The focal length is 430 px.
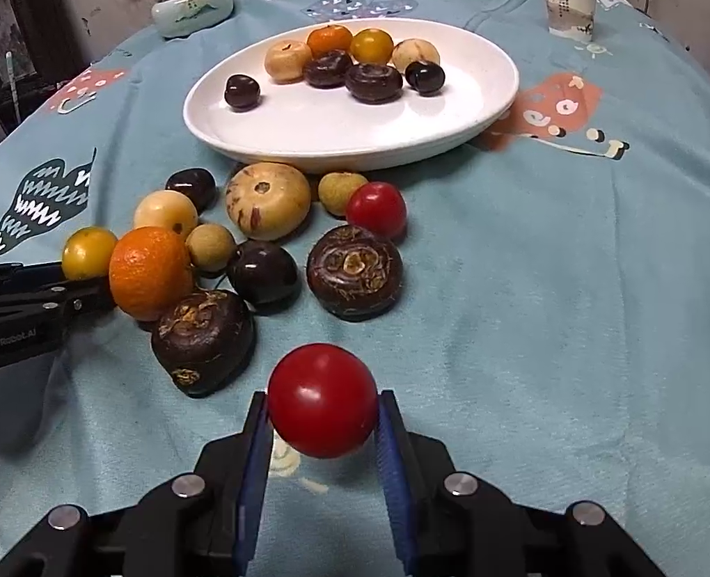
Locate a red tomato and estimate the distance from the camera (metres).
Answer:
(321, 401), 0.105 metres

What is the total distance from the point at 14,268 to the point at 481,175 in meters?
0.28

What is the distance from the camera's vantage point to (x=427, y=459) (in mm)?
89

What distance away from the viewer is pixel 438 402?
0.527ft

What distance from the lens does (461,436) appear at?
15.0cm

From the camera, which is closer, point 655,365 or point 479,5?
point 655,365

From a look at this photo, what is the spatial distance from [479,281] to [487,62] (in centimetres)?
21.2

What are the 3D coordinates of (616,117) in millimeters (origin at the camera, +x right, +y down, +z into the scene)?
(194, -125, 254)

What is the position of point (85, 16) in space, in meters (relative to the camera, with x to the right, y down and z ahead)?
(-1.054, -1.107, 1.199)

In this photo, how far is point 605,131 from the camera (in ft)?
0.84

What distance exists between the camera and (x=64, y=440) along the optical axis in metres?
0.16

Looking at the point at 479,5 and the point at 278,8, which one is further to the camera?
the point at 278,8

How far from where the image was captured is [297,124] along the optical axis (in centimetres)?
29.7

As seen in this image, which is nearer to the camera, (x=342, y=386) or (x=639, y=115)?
(x=342, y=386)

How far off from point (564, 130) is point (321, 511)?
286 mm

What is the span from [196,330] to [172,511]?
10.8cm

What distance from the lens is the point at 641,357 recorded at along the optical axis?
0.15 m

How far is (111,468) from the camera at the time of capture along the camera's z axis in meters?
0.15
